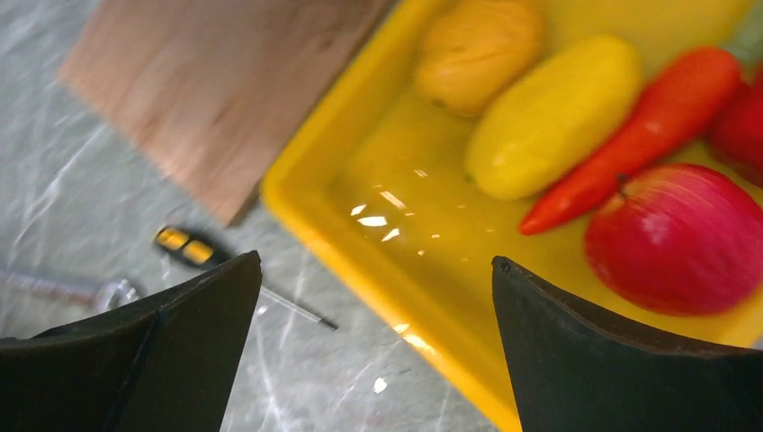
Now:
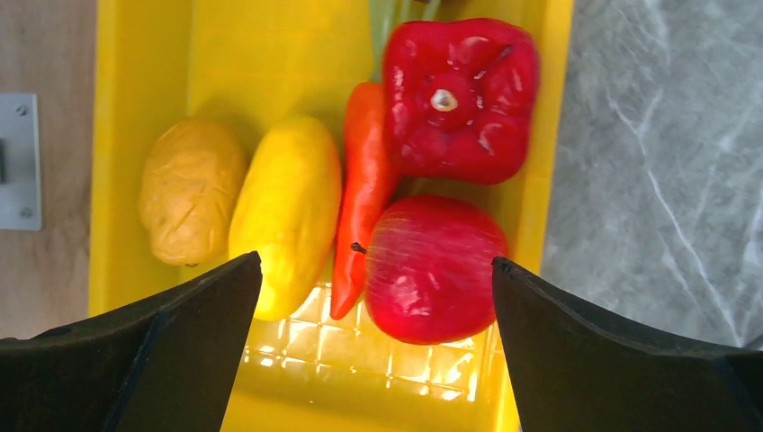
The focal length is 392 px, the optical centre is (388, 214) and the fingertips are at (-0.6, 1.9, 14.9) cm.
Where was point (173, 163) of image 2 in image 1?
[503, 6]
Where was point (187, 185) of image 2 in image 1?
[503, 33]
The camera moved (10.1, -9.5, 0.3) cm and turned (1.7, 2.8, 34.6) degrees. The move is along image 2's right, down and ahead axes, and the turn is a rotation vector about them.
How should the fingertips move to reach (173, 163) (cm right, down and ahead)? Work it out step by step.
Same point in image 1: (503, 6)
Lens distortion: small
With the camera's turn undone = (503, 6) rotated by (-1.7, -2.8, -34.6) degrees = (351, -1)
Shift in x = 351 − 173 = 178 px
Pixels from centre = 351 − 388 = -37 px
Depth = (focal length × move right − pixels from centre × move ahead) / shift = (392 × 10.1 − (-37) × 0.3) / 178 = (3959.2 − (-11.1)) / 178 = 3970.3 / 178 = 22.3 cm
Right of the camera ≈ -12.4 cm
Down from the camera ≈ -2.9 cm
From the fingertips = (right, down, depth) − fingertips = (-12.4, -2.9, 22.3) − (-0.6, 1.9, 14.9) = (-11.8, -4.8, 7.4) cm
If I closed now, would that point be between the fingertips? no
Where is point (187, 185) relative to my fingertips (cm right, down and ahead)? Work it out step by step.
Same point in image 1: (503, 33)
Lens distortion: small
With the camera's turn undone = (503, 33) rotated by (-1.7, -2.8, -34.6) degrees = (366, 20)
Shift in x = 366 − 187 = 179 px
Pixels from centre = 366 − 388 = -22 px
Depth = (focal length × move right − pixels from centre × move ahead) / shift = (392 × 10.1 − (-22) × 0.3) / 179 = (3959.2 − (-6.6)) / 179 = 3965.8 / 179 = 22.2 cm
Right of the camera = (x − centre x) × depth / focal length = (187 − 388) × 22.2 / 392 = -11.4 cm
Down from the camera = (y − centre y) × depth / focal length = (185 − 214) × 22.2 / 392 = -1.6 cm
From the fingertips = (right, down, depth) − fingertips = (-11.4, -1.6, 22.2) − (-0.6, 1.9, 14.9) = (-10.8, -3.5, 7.3) cm
If I closed now, would that point be between the fingertips? no
